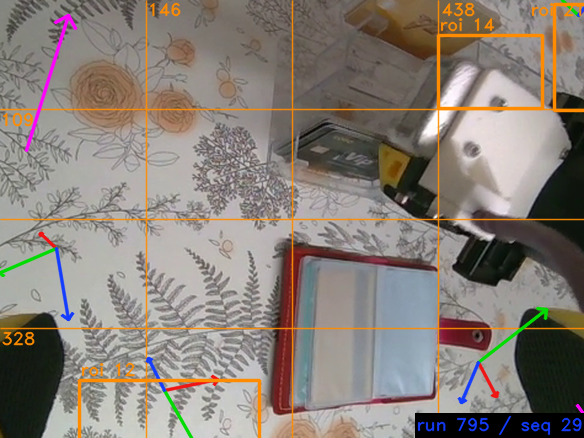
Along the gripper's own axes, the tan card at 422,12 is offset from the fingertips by 8.2 centimeters right, 2.6 centimeters up and 22.0 centimeters forward.
